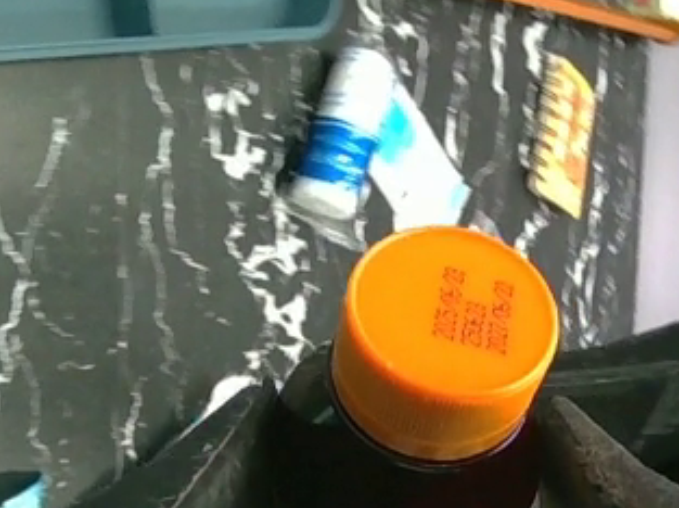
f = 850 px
1. Check whether point (172, 77) lies at a greater depth than point (205, 480). True or false?
True.
2. Please report how much more distance separates the camera from point (654, 100) than from point (595, 365). (Unit: cm)
64.5
3. Camera-to-point (656, 435) range, in cm?
19.9
4. Tell me the distance from the camera to point (623, 159). (Unit: cm)
75.8
5. Estimate how far point (654, 100) lies from point (205, 480) in the physical scene. (Unit: cm)
81.9
6. Along the viewing direction, how far away is point (280, 467), in cm?
13.3
7. how far point (280, 467) from point (595, 365)
(Unit: cm)
8.4
